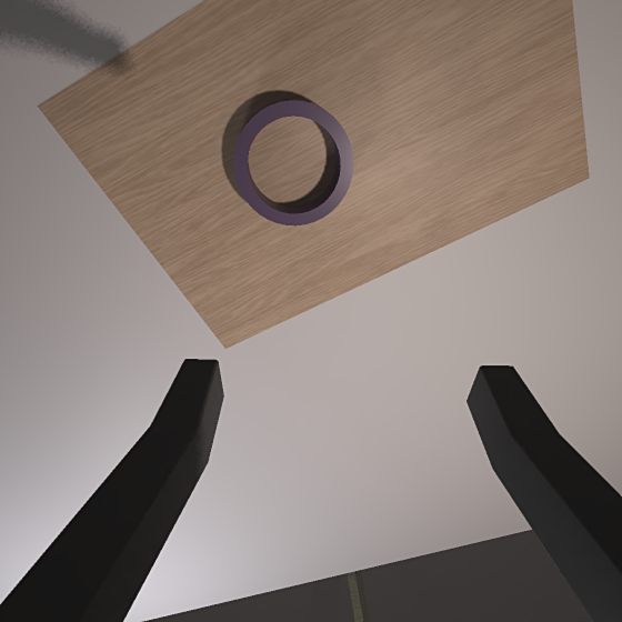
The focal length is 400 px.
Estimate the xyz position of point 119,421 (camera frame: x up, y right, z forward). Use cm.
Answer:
(-13.3, -23.0, 47.9)

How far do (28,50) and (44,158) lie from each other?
0.245 feet

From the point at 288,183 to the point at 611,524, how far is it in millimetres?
331

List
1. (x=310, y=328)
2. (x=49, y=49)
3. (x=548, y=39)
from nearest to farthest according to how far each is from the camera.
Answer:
(x=49, y=49) < (x=548, y=39) < (x=310, y=328)

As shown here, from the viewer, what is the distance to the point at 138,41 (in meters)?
0.292

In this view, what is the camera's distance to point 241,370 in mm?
457

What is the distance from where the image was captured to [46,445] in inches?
19.21

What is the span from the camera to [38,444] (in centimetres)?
48.6

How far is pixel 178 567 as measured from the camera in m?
0.653

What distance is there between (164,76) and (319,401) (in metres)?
0.368

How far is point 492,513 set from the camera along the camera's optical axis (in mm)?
660

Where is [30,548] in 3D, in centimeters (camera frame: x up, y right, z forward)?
(-35.0, -41.4, 59.0)

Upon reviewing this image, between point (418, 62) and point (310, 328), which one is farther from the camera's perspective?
point (310, 328)

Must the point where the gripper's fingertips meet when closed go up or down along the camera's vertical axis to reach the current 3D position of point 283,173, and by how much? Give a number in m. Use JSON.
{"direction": "up", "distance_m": 0.138}

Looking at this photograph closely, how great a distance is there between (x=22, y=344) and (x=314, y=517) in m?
0.464

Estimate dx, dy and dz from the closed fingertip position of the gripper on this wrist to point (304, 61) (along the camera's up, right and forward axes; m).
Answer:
(0.210, -0.014, 0.206)

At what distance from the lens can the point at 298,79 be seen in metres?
0.313

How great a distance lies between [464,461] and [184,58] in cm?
59.0

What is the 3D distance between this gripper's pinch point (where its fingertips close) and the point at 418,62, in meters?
0.312

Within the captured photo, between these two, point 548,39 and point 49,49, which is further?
point 548,39

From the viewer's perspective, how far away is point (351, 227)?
380mm

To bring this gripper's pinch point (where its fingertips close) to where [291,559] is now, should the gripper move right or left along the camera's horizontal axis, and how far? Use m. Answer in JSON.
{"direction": "left", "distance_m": 0.042}

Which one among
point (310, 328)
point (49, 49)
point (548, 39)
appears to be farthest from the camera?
point (310, 328)

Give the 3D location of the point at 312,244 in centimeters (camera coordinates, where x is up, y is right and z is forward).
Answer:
(6.4, 0.2, 38.6)

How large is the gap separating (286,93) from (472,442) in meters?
0.499

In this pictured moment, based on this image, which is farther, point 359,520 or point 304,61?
point 359,520

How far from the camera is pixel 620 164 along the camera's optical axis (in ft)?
1.228
